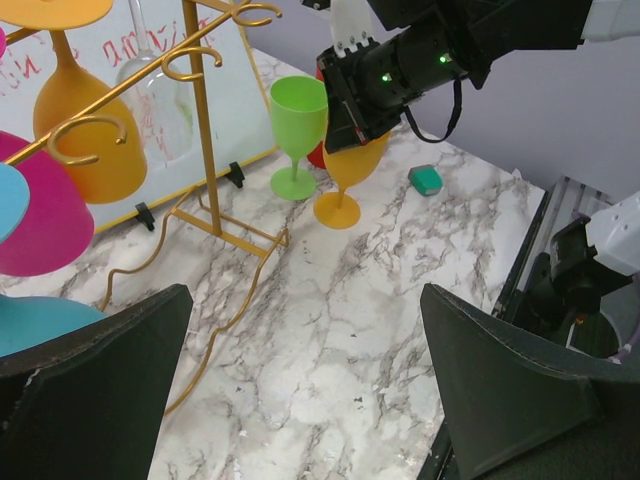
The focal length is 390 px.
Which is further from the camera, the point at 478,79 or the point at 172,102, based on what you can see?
the point at 172,102

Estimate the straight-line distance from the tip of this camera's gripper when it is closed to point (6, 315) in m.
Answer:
0.14

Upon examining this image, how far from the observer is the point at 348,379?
465mm

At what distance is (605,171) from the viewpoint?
2.268 ft

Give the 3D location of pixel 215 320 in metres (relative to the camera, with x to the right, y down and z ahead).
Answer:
(-0.135, 0.094, 0.489)

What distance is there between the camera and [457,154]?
0.74 meters

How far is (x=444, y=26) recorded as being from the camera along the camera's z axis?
0.30 m

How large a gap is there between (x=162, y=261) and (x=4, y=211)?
0.40 metres

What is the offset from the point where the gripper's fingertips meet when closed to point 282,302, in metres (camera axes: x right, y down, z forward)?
(-0.047, 0.057, 0.366)

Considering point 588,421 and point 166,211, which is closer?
point 588,421

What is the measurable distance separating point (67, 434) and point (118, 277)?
1.576 ft

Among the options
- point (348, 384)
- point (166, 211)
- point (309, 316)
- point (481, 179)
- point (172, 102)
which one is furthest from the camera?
point (481, 179)

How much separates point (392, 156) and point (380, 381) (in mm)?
412

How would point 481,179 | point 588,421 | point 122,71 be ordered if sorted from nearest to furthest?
point 588,421 < point 122,71 < point 481,179

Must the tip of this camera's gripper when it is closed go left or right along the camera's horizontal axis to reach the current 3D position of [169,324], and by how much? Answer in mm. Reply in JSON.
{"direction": "left", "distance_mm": 44}

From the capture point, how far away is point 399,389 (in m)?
0.47

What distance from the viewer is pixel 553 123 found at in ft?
2.25

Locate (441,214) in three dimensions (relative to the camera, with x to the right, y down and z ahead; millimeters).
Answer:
(195, -50, 645)

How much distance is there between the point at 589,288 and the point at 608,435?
460 mm

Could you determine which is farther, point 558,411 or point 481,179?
point 481,179

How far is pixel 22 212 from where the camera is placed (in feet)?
0.46

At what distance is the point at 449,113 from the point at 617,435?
79.9 centimetres

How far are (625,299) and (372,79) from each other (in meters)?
0.52

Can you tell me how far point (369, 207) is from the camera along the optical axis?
633mm

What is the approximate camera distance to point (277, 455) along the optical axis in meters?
0.41

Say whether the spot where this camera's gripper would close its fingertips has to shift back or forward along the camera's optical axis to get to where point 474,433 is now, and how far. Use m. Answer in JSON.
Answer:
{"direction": "back", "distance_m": 0.049}

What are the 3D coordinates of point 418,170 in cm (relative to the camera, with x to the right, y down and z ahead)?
(16.3, -12.7, 67.0)
